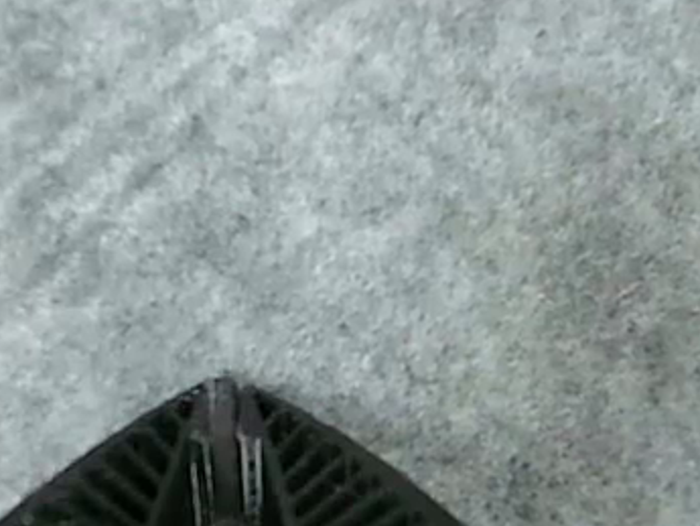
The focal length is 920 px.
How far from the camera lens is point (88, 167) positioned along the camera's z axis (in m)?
0.135

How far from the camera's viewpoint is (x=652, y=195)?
14.8 centimetres

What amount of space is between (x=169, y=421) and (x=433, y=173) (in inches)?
2.19

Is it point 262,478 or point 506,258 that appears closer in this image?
point 262,478

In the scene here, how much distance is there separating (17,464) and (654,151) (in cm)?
10.9

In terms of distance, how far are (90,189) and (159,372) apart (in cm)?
3.0

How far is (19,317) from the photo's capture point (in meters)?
0.134

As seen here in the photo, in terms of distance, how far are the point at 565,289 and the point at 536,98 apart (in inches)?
1.17

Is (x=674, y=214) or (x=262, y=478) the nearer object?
(x=262, y=478)

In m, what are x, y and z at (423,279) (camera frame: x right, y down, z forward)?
(0.011, 0.002, 0.143)

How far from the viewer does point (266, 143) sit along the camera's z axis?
13.8 cm

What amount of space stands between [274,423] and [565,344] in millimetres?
53

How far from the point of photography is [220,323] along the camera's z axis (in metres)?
0.139

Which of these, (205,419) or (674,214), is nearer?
(205,419)

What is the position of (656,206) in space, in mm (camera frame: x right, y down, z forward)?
(47, -9, 148)

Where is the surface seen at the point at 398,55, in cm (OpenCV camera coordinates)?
(0.7, -3.1, 14.0)

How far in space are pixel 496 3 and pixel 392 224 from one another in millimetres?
37

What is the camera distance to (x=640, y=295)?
0.148m

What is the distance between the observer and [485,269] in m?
0.144

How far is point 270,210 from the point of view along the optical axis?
13.9cm

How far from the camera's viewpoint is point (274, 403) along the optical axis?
12.0 cm
